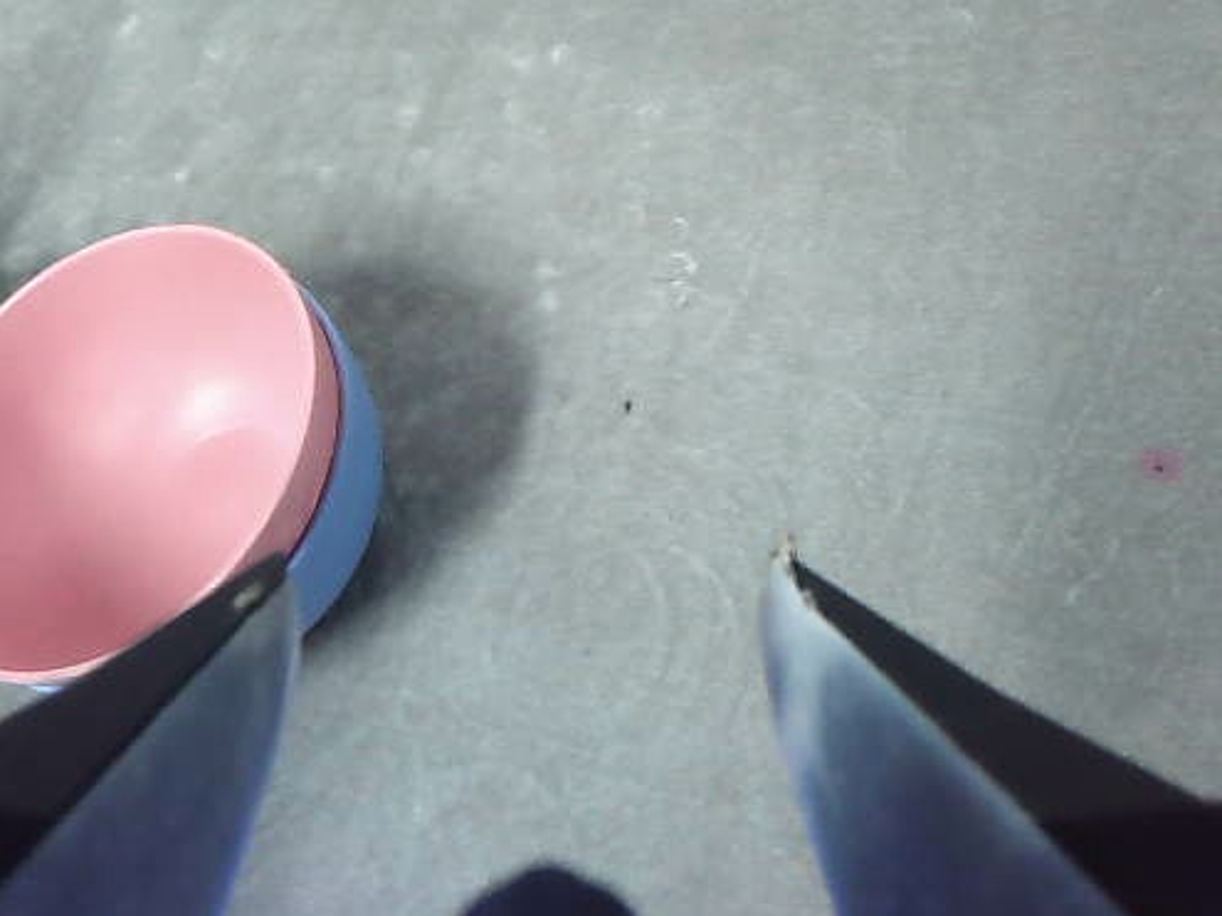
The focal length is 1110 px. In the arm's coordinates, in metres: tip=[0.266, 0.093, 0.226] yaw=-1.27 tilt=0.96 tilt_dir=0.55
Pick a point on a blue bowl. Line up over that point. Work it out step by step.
Blue bowl: at (322, 566)
Spot straight below the gripper: (773, 846)
Offset right in the picture: about -0.111 m
Offset up in the picture: about 0.068 m
Picture right, in the arm's axes = (cos(yaw), sin(yaw)) = (cos(-1.27), sin(-1.27)) = (0.296, -0.955)
Picture up, in the arm's axes = (-sin(yaw), cos(yaw)) = (0.955, 0.296)
Move = offset right * picture right + offset up * picture up = -0.111 * (0.296, -0.955) + 0.068 * (0.955, 0.296) = (0.032, 0.126) m
New position = tip + move = (0.266, 0.093) + (0.032, 0.126) = (0.298, 0.219) m
Length of the move = sqrt(0.032^2 + 0.126^2) = 0.130 m
Lined up before the move (within 0.02 m)? 0.130 >= 0.02, so no
